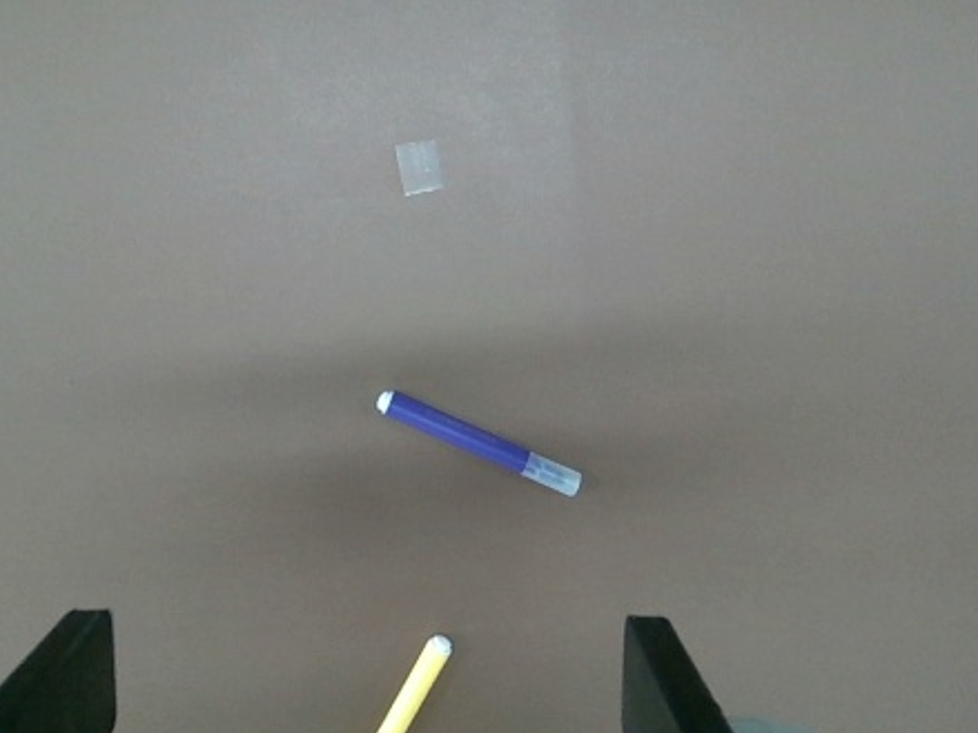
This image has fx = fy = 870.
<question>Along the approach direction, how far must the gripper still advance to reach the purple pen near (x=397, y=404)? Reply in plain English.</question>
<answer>In the gripper's forward direction, the gap from the tips to the purple pen near (x=397, y=404) measures 0.364 m.</answer>
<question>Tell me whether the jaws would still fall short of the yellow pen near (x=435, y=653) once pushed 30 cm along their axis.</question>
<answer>Yes.</answer>
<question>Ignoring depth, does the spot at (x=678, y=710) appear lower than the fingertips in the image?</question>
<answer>Yes.</answer>
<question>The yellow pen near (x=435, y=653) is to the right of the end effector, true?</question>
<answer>Yes.</answer>
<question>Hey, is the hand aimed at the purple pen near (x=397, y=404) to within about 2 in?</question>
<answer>Yes.</answer>
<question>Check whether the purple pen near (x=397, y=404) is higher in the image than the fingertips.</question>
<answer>Yes.</answer>
